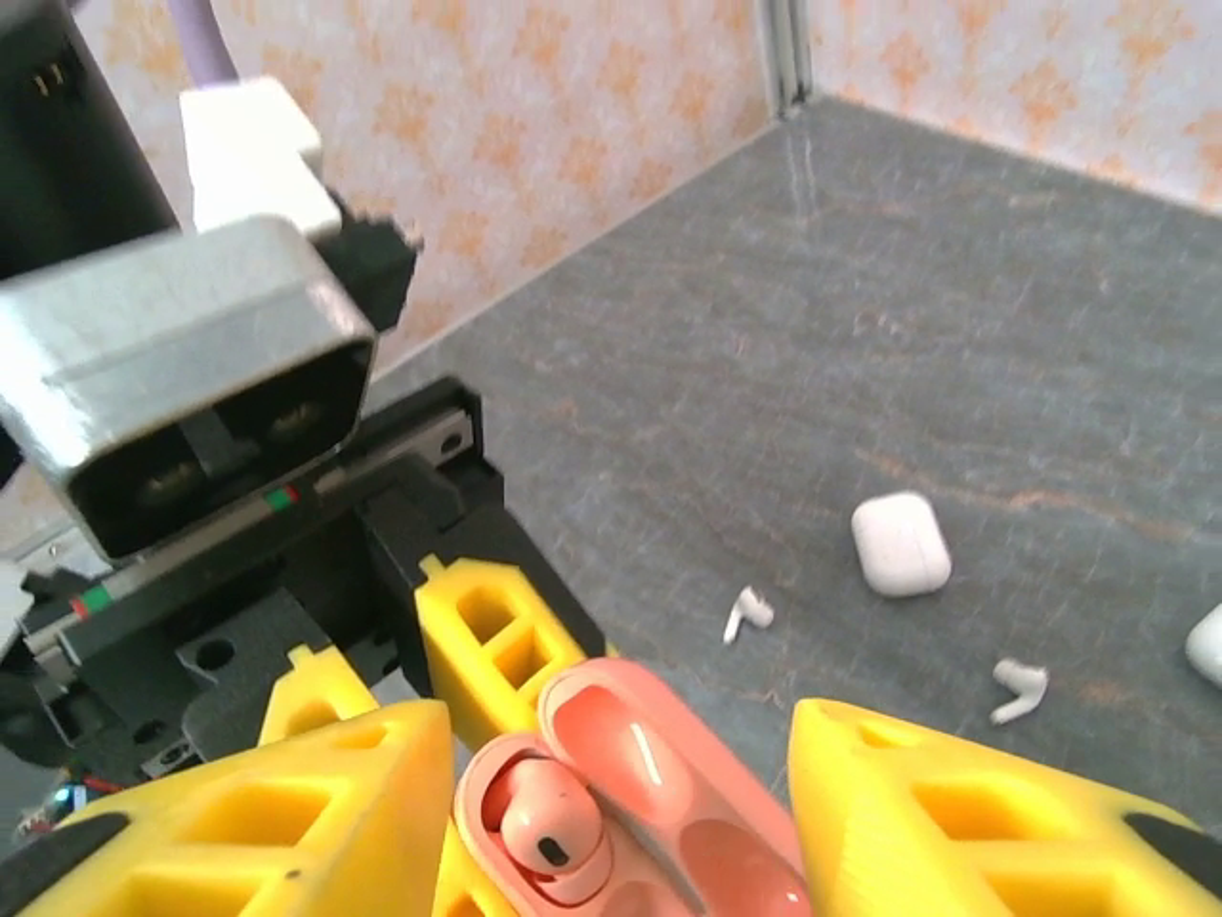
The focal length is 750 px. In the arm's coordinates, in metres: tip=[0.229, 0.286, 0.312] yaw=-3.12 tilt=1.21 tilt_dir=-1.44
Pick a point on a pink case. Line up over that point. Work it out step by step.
Pink case: pixel (659, 772)
Spot straight below the gripper: (678, 812)
Gap right in the image ≈ -0.002 m
Gap up in the image ≈ 0.006 m
Image right, in the arm's axes = (cos(yaw), sin(yaw)) = (cos(-3.12), sin(-3.12)) = (-1.000, -0.022)
Image up, in the arm's axes = (-sin(yaw), cos(yaw)) = (0.022, -1.000)
Move = gap right · image right + gap up · image up = -0.002 · (-1.000, -0.022) + 0.006 · (0.022, -1.000) = (0.002, -0.006) m
Target = tip + move = (0.229, 0.286) + (0.002, -0.006) = (0.231, 0.280) m
Distance to move = √(0.002² + (-0.006)²) = 0.006 m
Already lined up (within 0.02 m)? 0.006 < 0.02, so yes
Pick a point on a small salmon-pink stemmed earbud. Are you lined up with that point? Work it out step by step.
Small salmon-pink stemmed earbud: pixel (545, 812)
Spot straight below the gripper: (678, 812)
Gap right in the image ≈ -0.020 m
Gap up in the image ≈ 0.000 m
Image right, in the arm's axes = (cos(yaw), sin(yaw)) = (cos(-3.12), sin(-3.12)) = (-1.000, -0.022)
Image up, in the arm's axes = (-sin(yaw), cos(yaw)) = (0.022, -1.000)
Move = gap right · image right + gap up · image up = -0.020 · (-1.000, -0.022) + 0.000 · (0.022, -1.000) = (0.020, 0.000) m
Target = tip + move = (0.229, 0.286) + (0.020, 0.000) = (0.249, 0.286) m
Distance to move = √(0.020² + 0.000²) = 0.02000 m
Lined up (within 0.02 m)? 0.02000 ≥ 0.02, so no
